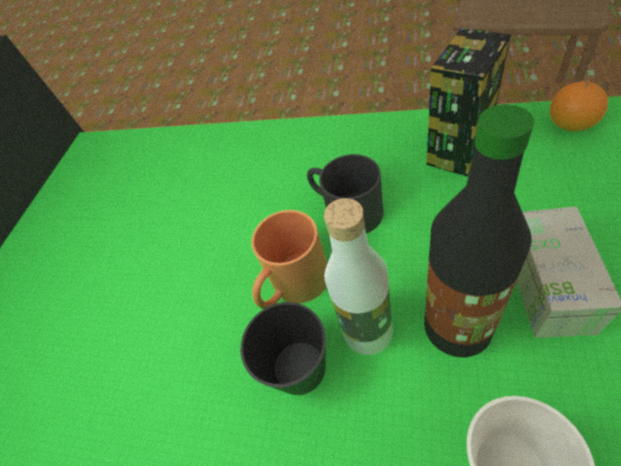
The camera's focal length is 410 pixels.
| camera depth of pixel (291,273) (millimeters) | 475 |
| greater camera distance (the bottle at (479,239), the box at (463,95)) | box |
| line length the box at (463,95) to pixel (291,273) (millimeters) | 305 |
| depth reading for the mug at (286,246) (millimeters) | 560 |
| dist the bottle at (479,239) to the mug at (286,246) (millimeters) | 305 |
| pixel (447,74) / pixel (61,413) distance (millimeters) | 639 |
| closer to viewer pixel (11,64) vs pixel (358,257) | pixel (358,257) |
